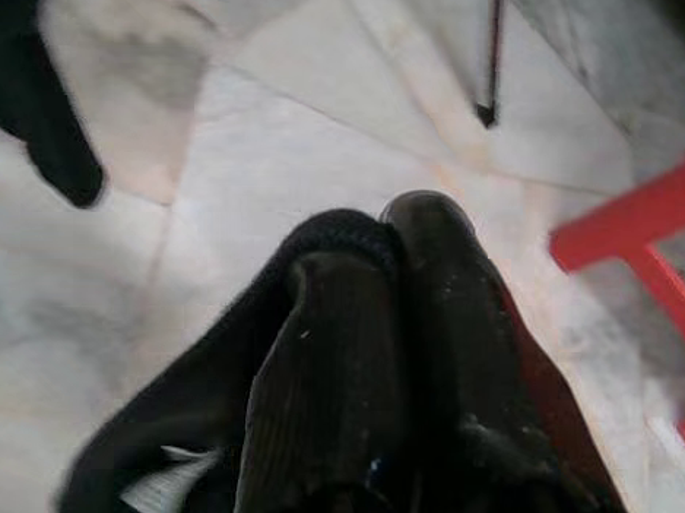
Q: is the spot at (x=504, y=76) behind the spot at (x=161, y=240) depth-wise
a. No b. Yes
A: b
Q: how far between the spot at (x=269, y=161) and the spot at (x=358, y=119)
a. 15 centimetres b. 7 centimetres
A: a
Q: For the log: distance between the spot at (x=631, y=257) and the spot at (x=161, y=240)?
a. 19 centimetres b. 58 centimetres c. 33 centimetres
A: b
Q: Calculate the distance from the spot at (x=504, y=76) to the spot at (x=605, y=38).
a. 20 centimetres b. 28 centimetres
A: a
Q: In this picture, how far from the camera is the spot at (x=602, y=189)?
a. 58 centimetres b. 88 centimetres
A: b
